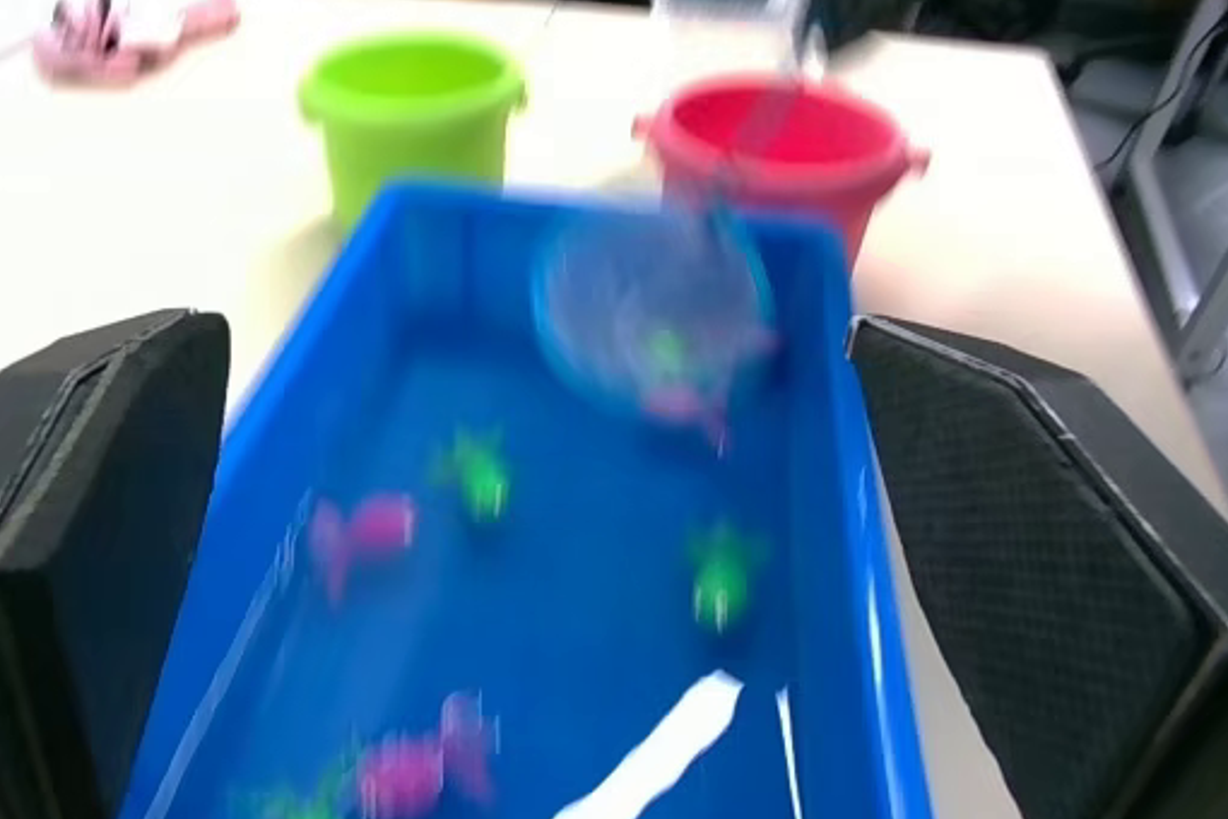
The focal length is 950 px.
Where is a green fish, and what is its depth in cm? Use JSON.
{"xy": [475, 466], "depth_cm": 34.4}
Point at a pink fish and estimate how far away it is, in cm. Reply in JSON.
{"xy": [379, 531], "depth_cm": 32.3}
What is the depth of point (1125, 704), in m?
0.06
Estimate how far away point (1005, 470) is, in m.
0.07
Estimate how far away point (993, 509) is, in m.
0.07
